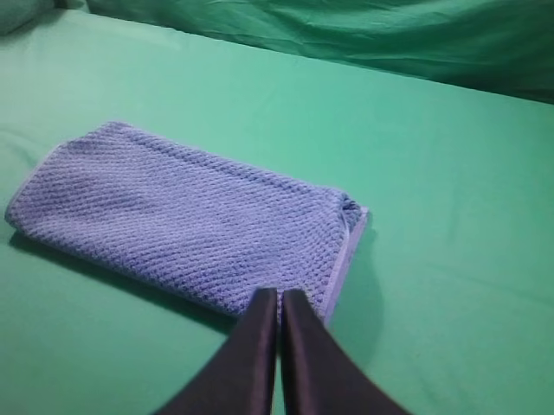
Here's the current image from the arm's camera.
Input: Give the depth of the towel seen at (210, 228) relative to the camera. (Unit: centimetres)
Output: 48.3 centimetres
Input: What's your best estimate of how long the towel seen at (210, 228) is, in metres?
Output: 0.391 metres
